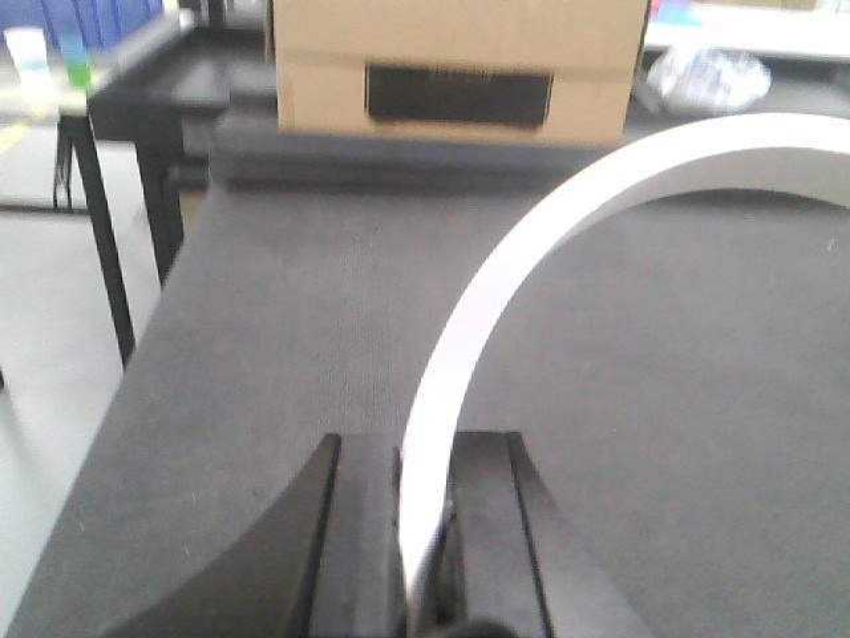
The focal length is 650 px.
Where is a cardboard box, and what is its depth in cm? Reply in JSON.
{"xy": [535, 72], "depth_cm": 86.9}
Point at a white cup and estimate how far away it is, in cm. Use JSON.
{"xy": [24, 40], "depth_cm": 129.2}
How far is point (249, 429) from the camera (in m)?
0.540
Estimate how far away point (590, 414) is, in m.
0.575
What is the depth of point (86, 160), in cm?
134.9
